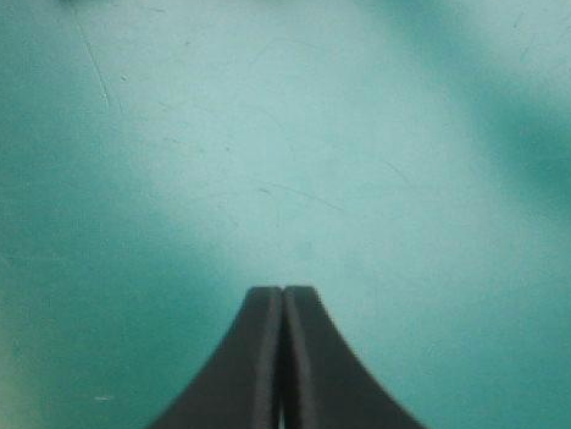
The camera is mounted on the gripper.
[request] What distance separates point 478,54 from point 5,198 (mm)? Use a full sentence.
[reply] distance from point 478,54 to point 5,198 is roughly 278 mm
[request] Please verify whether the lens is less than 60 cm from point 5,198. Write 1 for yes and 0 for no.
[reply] 1
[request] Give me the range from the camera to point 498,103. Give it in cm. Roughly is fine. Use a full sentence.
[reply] Point 498,103 appears at a camera distance of 35 cm.
